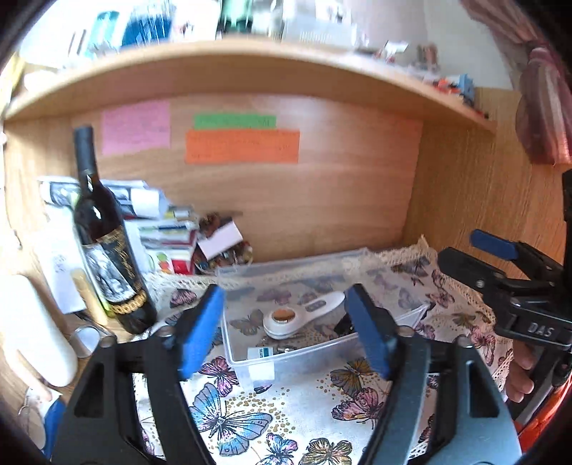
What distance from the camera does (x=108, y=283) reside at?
0.660 feet

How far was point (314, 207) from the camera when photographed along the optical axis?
1.488 feet

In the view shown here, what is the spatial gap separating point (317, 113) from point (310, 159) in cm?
9.1

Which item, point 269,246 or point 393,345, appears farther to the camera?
point 269,246

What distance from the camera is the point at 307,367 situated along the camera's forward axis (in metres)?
0.214

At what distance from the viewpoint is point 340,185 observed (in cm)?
44.6

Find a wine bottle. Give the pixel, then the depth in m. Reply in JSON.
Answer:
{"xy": [107, 257], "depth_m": 0.193}

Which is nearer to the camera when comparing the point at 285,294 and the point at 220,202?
the point at 285,294

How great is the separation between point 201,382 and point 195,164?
341mm

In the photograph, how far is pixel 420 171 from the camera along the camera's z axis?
1.496 feet

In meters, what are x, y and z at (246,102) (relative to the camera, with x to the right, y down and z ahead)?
(-0.068, -0.222, 0.328)

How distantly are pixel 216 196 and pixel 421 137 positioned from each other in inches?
19.48

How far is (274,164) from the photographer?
39.3cm

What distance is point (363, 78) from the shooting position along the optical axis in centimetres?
18.1

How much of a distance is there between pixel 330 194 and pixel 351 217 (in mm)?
82

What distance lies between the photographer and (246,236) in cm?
44.1

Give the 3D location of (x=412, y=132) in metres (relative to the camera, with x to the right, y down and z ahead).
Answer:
(0.301, -0.236, 0.425)

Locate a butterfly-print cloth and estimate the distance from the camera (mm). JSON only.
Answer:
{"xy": [286, 400], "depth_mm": 192}
